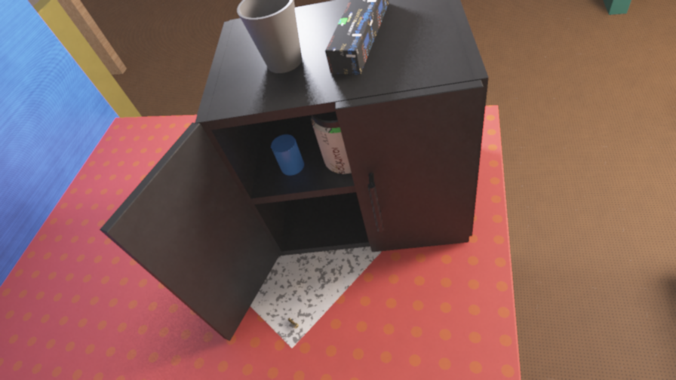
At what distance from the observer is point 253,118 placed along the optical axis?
580 mm

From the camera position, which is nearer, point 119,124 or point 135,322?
point 135,322

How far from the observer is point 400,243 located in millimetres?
806

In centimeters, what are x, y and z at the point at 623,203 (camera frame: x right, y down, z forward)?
(110.7, 5.1, 165.6)

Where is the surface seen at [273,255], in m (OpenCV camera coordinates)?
(-0.128, 0.129, 0.845)

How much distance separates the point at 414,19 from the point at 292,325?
0.55 metres

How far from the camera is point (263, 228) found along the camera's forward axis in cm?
79.1

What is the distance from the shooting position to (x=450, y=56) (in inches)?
22.38

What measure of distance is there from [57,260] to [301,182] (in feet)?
2.16

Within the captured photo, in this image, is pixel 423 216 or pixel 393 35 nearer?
pixel 393 35

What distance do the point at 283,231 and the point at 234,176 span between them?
0.24 m

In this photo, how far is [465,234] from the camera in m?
0.79

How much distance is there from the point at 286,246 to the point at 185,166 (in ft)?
1.10

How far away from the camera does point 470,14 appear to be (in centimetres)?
262.4

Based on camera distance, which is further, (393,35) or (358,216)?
(358,216)

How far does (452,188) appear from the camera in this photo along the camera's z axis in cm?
67.8

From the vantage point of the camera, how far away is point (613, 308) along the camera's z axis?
4.680 feet
